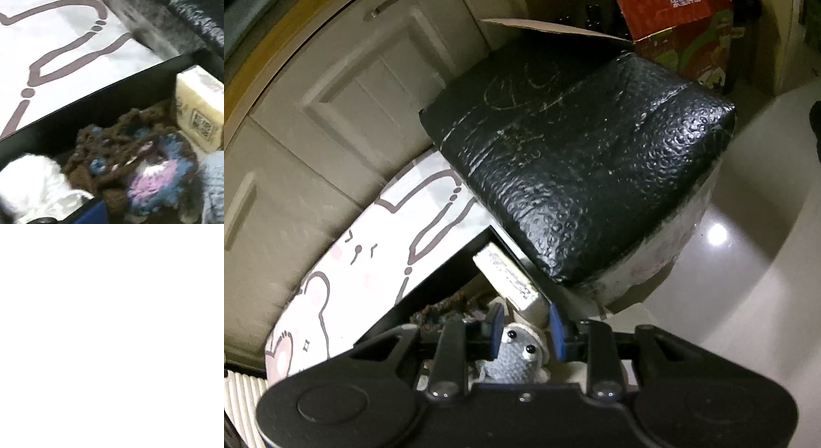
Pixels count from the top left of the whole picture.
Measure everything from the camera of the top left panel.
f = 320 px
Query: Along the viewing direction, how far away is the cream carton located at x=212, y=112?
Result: 23 centimetres
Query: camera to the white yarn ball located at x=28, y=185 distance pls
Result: 19 centimetres
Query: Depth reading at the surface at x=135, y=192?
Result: 20 centimetres
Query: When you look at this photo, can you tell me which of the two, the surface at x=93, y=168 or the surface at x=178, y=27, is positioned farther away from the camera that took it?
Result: the surface at x=178, y=27
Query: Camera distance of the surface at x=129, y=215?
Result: 22 centimetres
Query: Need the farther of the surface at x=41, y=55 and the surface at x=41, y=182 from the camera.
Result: the surface at x=41, y=55
